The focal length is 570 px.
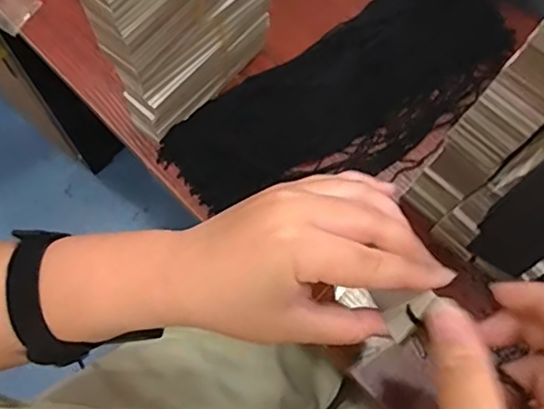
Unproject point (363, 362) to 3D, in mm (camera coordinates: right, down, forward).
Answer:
(62, 108, 407)

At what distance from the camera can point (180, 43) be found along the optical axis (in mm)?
366

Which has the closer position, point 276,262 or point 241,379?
point 276,262

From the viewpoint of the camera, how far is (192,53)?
387 mm

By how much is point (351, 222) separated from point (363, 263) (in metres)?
0.021

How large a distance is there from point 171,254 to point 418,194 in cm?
20.7

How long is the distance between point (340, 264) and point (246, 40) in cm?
24.5

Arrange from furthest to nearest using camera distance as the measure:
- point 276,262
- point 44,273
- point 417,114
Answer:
point 417,114
point 44,273
point 276,262

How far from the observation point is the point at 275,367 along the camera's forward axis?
1.707 feet

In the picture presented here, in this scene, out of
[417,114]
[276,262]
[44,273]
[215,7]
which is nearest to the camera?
[276,262]

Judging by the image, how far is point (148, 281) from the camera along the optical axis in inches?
11.33

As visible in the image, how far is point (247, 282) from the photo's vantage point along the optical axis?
0.891 feet

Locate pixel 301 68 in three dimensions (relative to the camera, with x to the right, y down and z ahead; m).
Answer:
(0.023, -0.112, 0.462)

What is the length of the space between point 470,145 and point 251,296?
0.521ft

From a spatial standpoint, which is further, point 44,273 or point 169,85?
point 169,85

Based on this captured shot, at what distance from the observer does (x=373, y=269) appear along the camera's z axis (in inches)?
10.64

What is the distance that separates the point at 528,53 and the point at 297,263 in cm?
14.4

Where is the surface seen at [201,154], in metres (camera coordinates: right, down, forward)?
(-0.055, -0.040, 0.442)

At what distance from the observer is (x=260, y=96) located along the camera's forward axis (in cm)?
44.8

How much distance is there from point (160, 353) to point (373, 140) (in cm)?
26.7

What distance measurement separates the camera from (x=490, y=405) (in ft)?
0.727

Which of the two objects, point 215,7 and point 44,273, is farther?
point 215,7

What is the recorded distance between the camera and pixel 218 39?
15.85 inches
